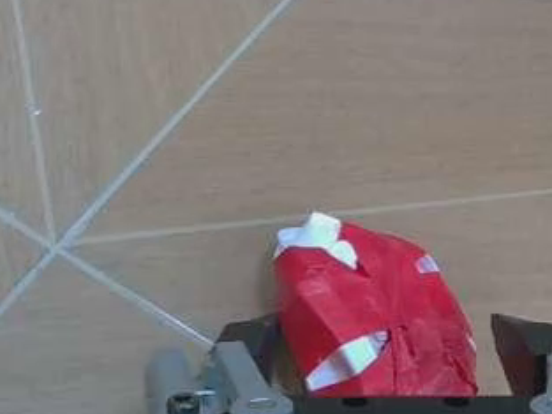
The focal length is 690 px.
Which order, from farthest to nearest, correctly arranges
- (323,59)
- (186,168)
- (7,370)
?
1. (323,59)
2. (186,168)
3. (7,370)

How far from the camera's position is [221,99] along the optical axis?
0.950 feet

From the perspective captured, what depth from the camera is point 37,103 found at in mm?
261

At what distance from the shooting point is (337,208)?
280 mm

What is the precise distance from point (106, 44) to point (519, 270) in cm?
19.8

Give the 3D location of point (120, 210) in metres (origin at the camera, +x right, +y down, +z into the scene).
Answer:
(-0.054, 0.001, 0.250)

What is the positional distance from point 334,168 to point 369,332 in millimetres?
98

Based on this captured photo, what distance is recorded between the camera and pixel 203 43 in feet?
0.989

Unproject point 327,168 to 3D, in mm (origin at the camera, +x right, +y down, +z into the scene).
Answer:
(22, -16, 290)

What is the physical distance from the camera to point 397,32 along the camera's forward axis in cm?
34.9

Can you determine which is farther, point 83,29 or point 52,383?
point 83,29

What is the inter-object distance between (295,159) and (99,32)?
0.095m

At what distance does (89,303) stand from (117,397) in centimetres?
3.1

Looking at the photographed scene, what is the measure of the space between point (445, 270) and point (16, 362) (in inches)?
6.34

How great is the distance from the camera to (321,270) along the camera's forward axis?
0.717 ft

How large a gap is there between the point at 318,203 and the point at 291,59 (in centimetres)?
7.6

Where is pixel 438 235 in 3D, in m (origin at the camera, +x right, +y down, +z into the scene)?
(0.069, 0.012, 0.290)

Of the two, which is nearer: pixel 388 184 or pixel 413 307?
pixel 413 307

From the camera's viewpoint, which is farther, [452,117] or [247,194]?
[452,117]

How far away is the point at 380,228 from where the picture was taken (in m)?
0.283

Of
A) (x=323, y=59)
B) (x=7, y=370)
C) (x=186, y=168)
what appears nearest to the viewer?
(x=7, y=370)

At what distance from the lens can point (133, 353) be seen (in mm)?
225

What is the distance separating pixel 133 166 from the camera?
0.260 metres
